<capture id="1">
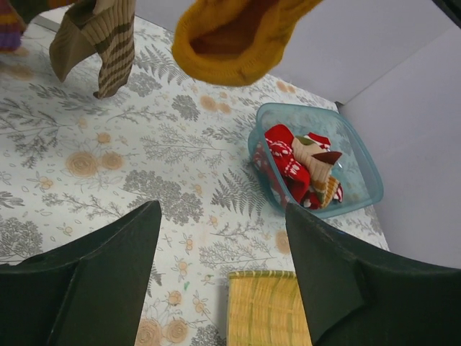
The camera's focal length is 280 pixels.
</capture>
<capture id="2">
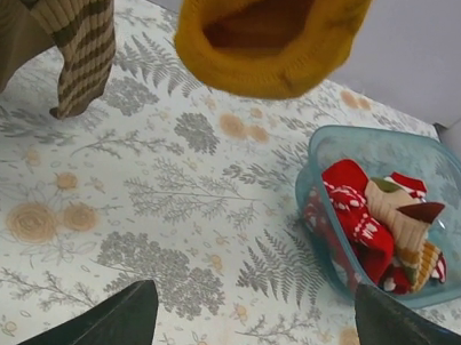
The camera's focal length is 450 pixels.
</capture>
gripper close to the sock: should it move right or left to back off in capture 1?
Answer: Right
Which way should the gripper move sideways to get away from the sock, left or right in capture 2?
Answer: Right
